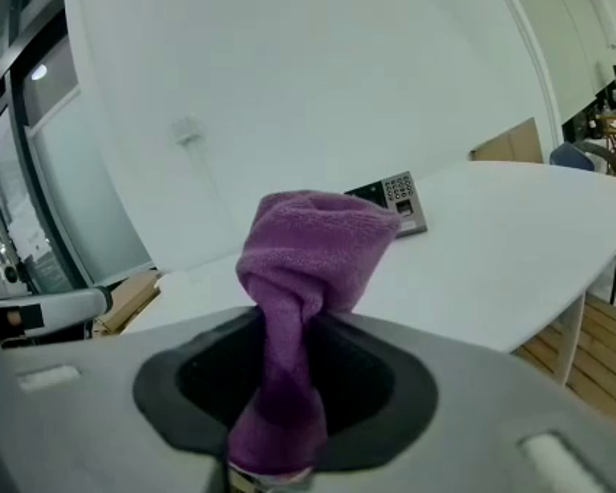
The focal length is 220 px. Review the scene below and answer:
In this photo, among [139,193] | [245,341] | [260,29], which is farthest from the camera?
[139,193]

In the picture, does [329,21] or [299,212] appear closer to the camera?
[299,212]

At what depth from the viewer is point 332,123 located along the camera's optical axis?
2.359ft

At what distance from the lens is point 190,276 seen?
0.74 metres

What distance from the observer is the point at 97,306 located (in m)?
0.14

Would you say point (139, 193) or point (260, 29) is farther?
point (139, 193)

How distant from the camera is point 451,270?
30.8 centimetres

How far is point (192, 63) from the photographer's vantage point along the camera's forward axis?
554mm

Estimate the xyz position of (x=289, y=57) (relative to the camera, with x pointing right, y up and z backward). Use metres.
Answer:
(-0.053, 0.675, -0.604)

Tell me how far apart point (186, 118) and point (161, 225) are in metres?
0.43

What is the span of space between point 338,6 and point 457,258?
966 mm

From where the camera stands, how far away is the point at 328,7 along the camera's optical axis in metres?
0.54

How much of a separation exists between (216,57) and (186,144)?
13.85 inches

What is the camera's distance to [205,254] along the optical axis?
0.82 m

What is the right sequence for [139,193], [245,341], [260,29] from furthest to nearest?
[139,193] → [260,29] → [245,341]

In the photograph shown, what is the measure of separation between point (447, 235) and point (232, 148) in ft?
2.30

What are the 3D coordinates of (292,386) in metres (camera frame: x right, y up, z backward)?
(-0.007, -0.072, -0.107)

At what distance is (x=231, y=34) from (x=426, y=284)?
0.96 meters

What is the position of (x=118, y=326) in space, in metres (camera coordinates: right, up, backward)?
(-0.615, -0.301, -0.576)

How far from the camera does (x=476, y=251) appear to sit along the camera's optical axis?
0.31m

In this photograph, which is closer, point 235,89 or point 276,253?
point 276,253

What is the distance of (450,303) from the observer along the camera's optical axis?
0.26 m

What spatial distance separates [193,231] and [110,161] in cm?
45.7
